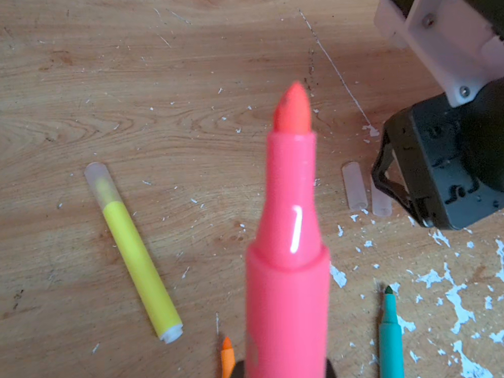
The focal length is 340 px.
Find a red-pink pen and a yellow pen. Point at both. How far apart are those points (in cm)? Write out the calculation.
Red-pink pen: pixel (289, 259), depth ~ 5.4 cm
Yellow pen: pixel (167, 323), depth ~ 21.2 cm
Difference in the image plane ~ 9.9 cm
Depth difference = 21.2 - 5.4 = 15.8 cm
Straight-line distance = sqrt(difference in the image plane**2 + depth difference**2) = sqrt(9.9**2 + 15.8**2) = 18.6 cm
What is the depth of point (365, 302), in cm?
25.0
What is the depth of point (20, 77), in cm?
29.9
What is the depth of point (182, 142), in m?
0.293
